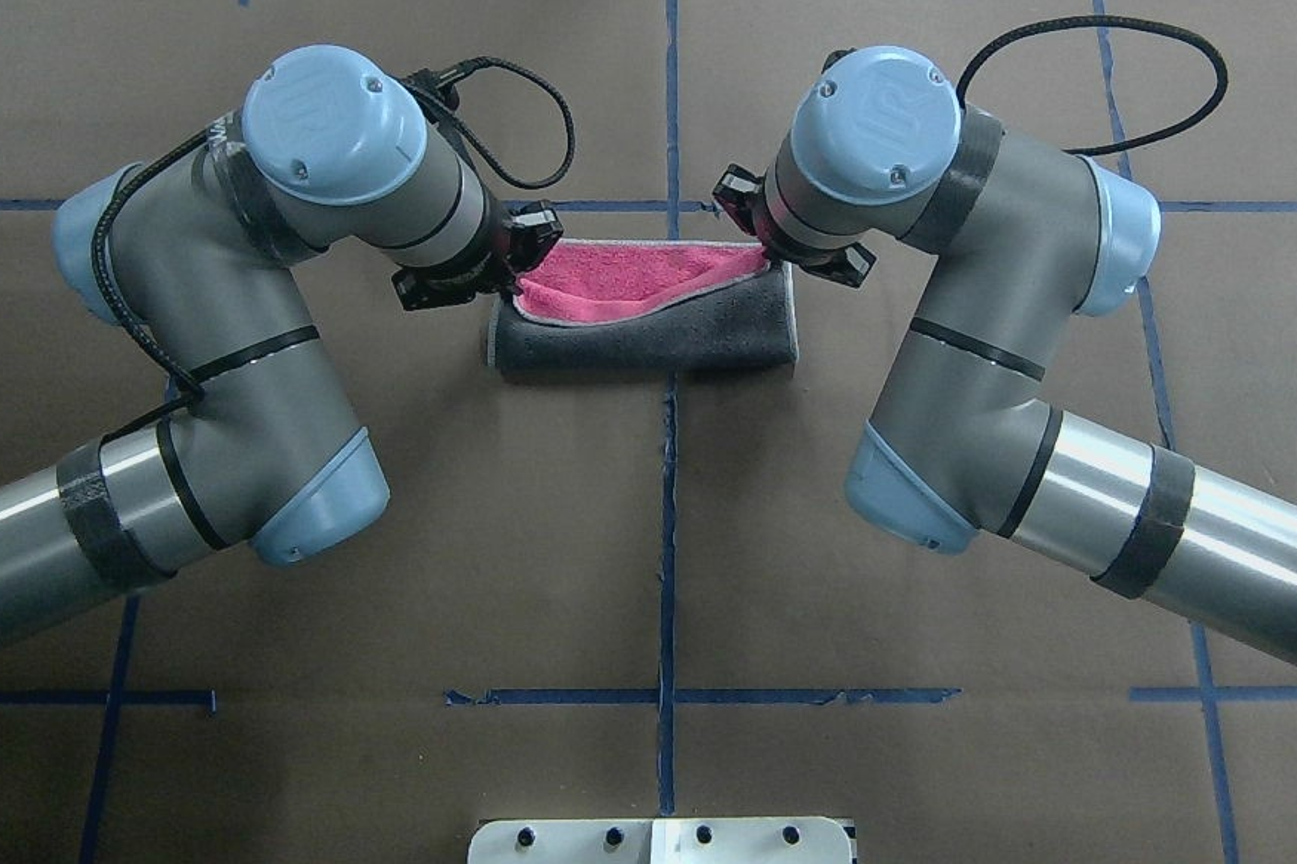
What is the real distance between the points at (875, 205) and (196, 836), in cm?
62.9
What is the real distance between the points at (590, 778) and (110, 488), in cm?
39.4
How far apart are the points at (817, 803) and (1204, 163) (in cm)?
63.2
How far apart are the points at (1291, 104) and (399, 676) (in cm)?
90.4
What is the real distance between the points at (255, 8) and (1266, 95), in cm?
93.3
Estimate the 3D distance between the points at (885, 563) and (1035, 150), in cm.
37.6
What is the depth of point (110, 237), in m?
0.51
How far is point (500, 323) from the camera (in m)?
0.84
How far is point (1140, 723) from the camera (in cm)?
75.3
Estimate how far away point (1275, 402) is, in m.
0.84
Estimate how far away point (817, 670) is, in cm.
76.3
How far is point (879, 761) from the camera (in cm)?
73.9
